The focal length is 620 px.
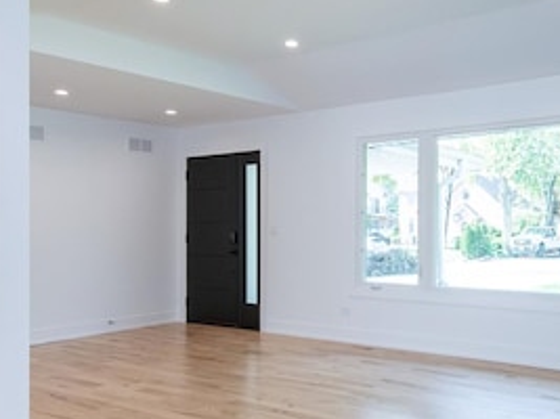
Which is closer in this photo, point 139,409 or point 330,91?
point 139,409

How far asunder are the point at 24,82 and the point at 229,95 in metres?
3.39

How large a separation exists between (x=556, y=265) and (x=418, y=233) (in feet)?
5.00

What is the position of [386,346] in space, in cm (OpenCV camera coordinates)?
(112, 142, 624)

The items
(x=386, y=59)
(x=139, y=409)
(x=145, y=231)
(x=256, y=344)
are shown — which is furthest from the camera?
(x=145, y=231)

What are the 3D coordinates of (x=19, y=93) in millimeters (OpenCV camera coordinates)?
(-1132, -527, 3165)

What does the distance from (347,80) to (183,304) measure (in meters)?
4.05

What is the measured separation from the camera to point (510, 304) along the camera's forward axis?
5307mm

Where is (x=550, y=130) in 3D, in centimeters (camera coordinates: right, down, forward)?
(244, -72, 519)

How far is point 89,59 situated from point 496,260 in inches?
153

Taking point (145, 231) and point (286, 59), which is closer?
point (286, 59)

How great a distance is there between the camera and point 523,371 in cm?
488

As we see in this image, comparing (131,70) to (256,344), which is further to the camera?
(256,344)

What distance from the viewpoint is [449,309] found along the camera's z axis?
581 cm

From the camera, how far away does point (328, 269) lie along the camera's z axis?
272 inches

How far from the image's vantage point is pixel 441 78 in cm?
561

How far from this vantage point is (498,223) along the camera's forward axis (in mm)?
5623

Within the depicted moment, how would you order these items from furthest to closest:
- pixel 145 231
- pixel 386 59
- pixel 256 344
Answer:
pixel 145 231 > pixel 256 344 > pixel 386 59

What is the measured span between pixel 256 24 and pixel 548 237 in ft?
10.1

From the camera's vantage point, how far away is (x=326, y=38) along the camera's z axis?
211 inches

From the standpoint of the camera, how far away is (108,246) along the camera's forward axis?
8090mm

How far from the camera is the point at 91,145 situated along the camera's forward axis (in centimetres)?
795

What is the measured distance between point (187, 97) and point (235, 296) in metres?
2.59
